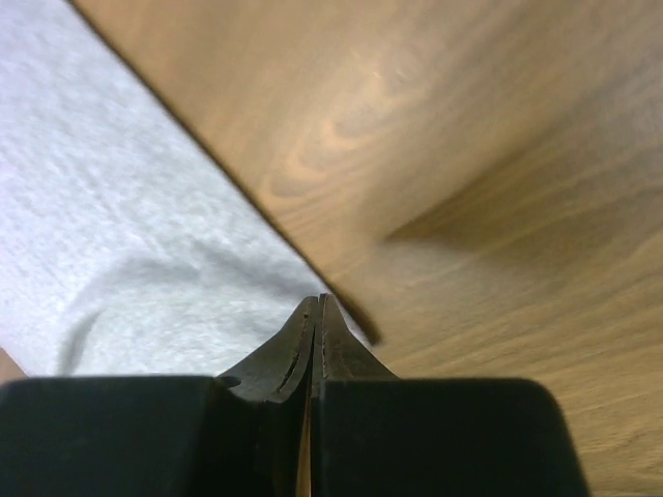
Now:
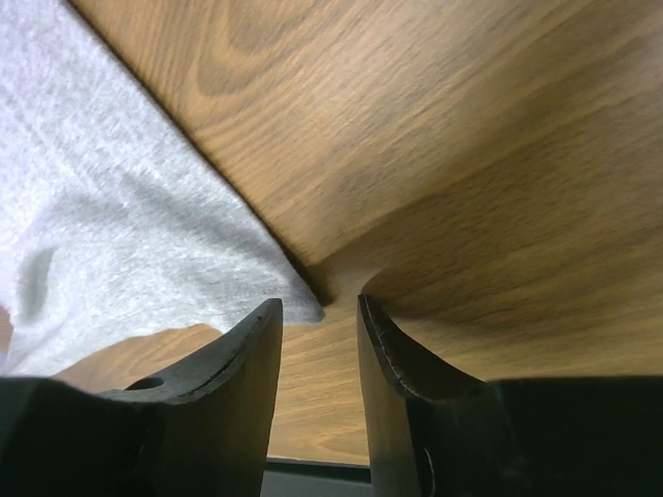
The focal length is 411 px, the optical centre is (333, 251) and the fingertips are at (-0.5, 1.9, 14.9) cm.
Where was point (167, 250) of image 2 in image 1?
[223, 305]
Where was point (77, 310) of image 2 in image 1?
[119, 367]
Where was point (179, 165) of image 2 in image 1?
[248, 232]
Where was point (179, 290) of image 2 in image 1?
[236, 340]
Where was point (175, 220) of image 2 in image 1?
[243, 278]
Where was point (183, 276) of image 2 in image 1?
[240, 328]
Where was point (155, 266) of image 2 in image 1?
[208, 321]
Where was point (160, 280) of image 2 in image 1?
[213, 333]
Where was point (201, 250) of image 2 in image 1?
[261, 303]
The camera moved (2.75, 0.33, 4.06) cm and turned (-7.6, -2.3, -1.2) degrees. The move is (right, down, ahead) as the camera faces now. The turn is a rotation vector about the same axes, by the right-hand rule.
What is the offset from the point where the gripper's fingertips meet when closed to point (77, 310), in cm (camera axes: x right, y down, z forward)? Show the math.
Match in image 1: (119, 367)
Lens distortion: small
Corrected for the turn = (119, 367) rotated by (7.6, 2.3, 1.2) degrees = (143, 304)
Shift in x = 143 - 77 = 66 px
Pixels from centre = 143 - 333 = -190 px
Depth = (focal length * move right - pixels from centre * move ahead) / shift = (411 * 2.75 - (-190) * 4.06) / 66 = (1130.25 - (-771.4)) / 66 = 1901.65 / 66 = 28.8 cm
Right of the camera ≈ -18.2 cm
Down from the camera ≈ 4.2 cm
Offset = (right, down, depth) - fingertips = (-18.2, 4.2, 28.8) - (-0.5, 1.9, 14.9) = (-17.7, 2.3, 13.9) cm
Between the fingers? no
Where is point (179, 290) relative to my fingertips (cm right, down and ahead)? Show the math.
Match in image 1: (236, 340)
Lens distortion: small
Corrected for the turn = (236, 340) rotated by (7.6, 2.3, 1.2) degrees = (254, 282)
Shift in x = 254 - 179 = 75 px
Pixels from centre = 254 - 333 = -79 px
Depth = (focal length * move right - pixels from centre * move ahead) / shift = (411 * 2.75 - (-79) * 4.06) / 75 = (1130.25 - (-320.74)) / 75 = 1450.99 / 75 = 19.3 cm
Right of the camera = (x - centre x) * depth / focal length = (179 - 333) * 19.3 / 411 = -7.2 cm
Down from the camera = (y - centre y) * depth / focal length = (290 - 251) * 19.3 / 411 = 1.8 cm
Offset = (right, down, depth) - fingertips = (-7.2, 1.8, 19.3) - (-0.5, 1.9, 14.9) = (-6.7, -0.1, 4.4) cm
Between the fingers? no
